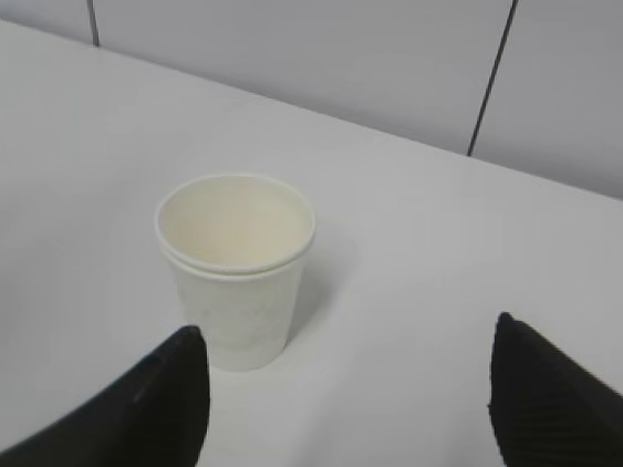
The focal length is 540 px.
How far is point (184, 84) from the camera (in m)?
0.53
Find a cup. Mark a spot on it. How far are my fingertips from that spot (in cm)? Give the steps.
Where the fingertips would meet: at (351, 359), depth ≈ 12.1 cm
Cup: at (235, 231), depth ≈ 28.8 cm
Ahead = object depth − fingertip depth = 28.8 − 12.1 = 16.7 cm
Right of the fingertips ≈ -6.3 cm
Down from the fingertips ≈ -3.3 cm
Distance = √(ahead² + right² + down²) = √(16.7² + (-6.3)² + (-3.3)²) = 18.2 cm
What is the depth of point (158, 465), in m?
0.09
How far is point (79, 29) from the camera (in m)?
0.59
